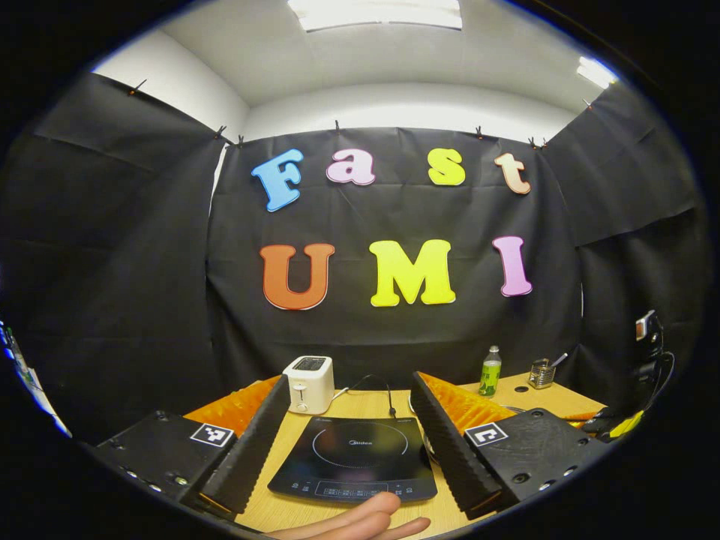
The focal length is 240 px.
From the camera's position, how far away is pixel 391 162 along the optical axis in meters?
1.02

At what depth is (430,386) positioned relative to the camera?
4.86 inches

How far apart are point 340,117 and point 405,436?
2.23 metres

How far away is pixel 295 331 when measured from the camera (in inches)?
35.68

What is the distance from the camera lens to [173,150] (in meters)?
0.68

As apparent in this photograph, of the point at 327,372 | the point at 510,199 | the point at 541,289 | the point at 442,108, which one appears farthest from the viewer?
the point at 442,108

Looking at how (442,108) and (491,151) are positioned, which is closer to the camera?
(491,151)

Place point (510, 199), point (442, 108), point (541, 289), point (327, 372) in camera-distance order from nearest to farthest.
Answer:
1. point (327, 372)
2. point (541, 289)
3. point (510, 199)
4. point (442, 108)

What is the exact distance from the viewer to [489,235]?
3.087ft

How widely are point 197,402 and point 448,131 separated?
190.5 centimetres

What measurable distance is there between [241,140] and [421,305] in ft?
4.45

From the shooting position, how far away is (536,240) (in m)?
0.91

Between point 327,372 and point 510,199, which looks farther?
point 510,199

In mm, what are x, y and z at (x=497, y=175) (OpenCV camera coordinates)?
(695, -541, 980)

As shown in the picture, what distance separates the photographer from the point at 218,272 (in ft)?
3.00

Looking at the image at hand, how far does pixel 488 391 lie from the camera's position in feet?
1.86

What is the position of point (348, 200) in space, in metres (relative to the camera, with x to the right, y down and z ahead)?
(-0.049, -0.340, 0.996)

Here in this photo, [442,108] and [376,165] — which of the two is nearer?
[376,165]

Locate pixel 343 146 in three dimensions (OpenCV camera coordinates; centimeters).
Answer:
(-8.1, -69.8, 104.8)

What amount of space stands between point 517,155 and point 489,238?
2.211 feet

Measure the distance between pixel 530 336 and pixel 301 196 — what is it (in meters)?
1.22

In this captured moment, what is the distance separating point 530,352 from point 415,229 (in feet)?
2.56

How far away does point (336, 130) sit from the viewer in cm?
107.3
